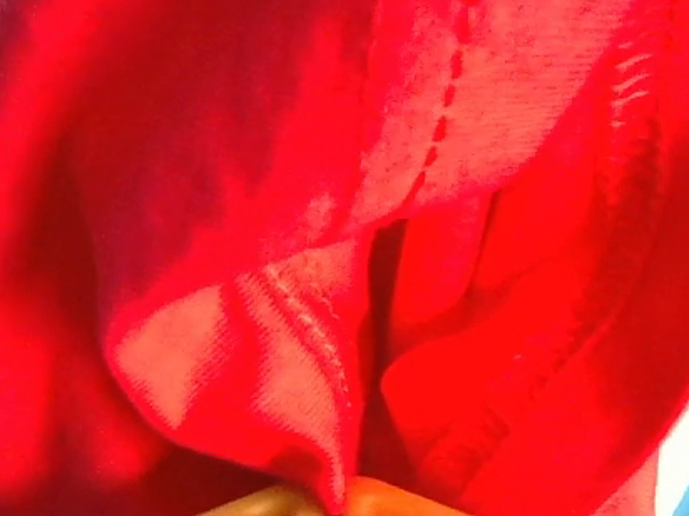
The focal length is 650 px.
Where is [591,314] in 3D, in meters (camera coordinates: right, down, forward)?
(0.035, 0.008, 0.093)

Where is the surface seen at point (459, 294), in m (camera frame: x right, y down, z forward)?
(0.017, 0.006, 0.099)

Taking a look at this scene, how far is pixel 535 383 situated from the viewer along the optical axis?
95 millimetres

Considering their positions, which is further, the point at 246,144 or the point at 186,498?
the point at 186,498

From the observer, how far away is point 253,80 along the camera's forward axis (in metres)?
0.064

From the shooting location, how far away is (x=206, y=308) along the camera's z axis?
73mm

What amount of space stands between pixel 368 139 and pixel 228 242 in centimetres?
1.8

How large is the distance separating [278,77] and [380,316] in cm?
4.8

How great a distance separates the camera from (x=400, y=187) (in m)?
0.068

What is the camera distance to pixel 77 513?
3.53 inches

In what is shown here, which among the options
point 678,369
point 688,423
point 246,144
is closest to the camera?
point 246,144

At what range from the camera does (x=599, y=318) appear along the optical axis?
3.63 inches

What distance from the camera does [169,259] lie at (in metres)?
0.067

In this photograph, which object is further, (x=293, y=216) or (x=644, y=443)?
(x=644, y=443)

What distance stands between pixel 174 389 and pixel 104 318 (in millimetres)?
11

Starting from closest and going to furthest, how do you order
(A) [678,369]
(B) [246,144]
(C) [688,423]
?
(B) [246,144]
(A) [678,369]
(C) [688,423]

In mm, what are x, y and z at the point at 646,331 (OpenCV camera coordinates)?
(41, 10, 90)

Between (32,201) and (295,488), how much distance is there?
4.9cm

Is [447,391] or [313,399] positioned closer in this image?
[313,399]

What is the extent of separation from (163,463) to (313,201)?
47 mm

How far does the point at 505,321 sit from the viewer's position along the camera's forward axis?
9.7 cm

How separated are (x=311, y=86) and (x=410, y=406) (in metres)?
0.058

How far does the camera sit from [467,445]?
0.098m
